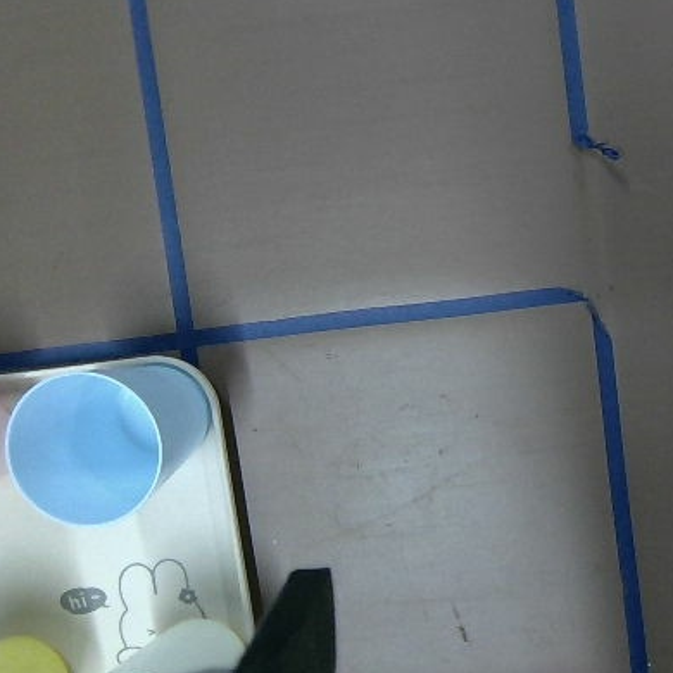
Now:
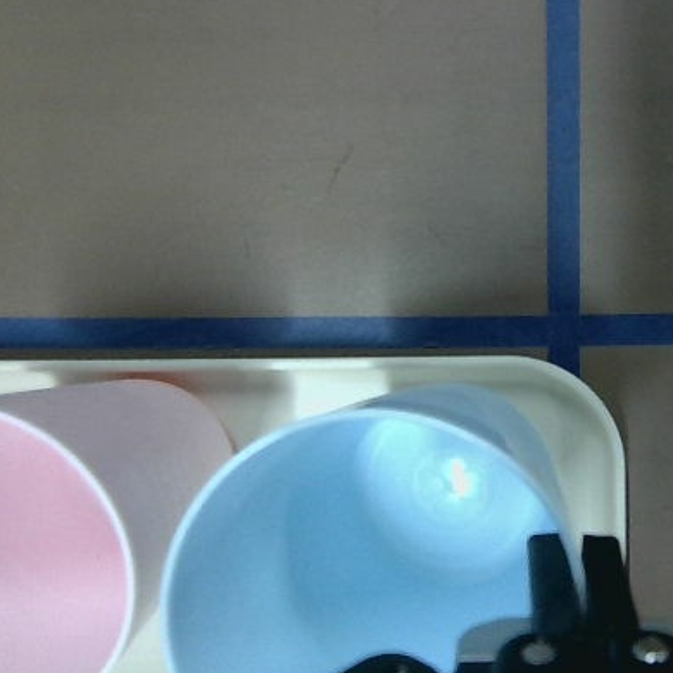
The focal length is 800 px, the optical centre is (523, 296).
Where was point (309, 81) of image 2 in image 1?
[34, 221]
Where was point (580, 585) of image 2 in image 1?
on the gripper
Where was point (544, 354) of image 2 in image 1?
[178, 353]
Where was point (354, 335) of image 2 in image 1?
[75, 354]
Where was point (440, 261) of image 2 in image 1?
[115, 309]
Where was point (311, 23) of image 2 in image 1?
[31, 191]
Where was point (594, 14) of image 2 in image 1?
[177, 172]
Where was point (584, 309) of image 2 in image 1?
[196, 326]
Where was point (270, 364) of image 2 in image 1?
[29, 374]
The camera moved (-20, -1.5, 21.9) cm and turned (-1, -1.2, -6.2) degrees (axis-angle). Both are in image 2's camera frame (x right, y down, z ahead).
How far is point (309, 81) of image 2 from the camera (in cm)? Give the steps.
Match in image 1: (34, 221)
Lens distortion: small
With the camera's turn undone = (34, 221) rotated by (1, 1.2, 6.2) degrees = (67, 157)
Shift in x = 67 − 309 = -242 px
Pixels from centre = 67 − 523 = -456 px
Depth = (focal length × move right − pixels from centre × move ahead) / shift = (800 × (-20) − (-456) × 21.9) / (-242) = (-16000 − (-9986.4)) / (-242) = -6013.6 / (-242) = 24.8 cm
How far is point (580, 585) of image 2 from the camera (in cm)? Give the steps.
Match in image 1: it moves with the camera, so can't triangulate
Depth by eye ≈ 13.7 cm
